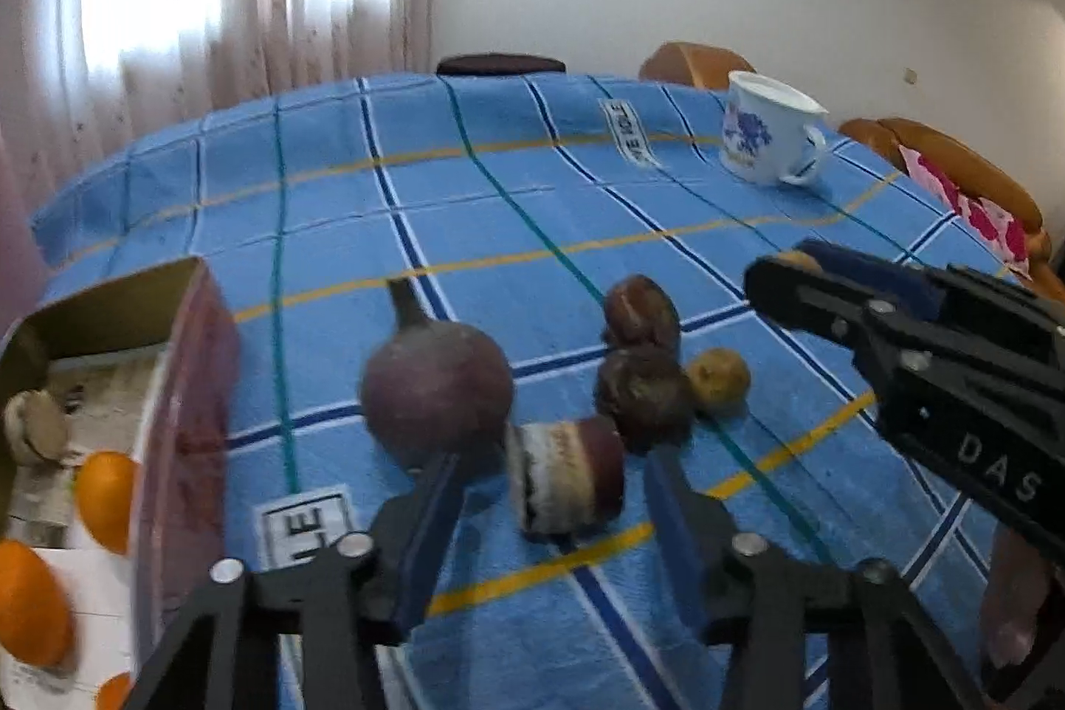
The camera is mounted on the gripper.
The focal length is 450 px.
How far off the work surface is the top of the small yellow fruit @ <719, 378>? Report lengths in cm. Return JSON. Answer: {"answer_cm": 2.0}
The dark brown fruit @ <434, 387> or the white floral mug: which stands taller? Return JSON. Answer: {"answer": "white floral mug"}
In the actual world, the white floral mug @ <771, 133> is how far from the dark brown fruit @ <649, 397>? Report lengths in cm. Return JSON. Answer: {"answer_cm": 33.9}
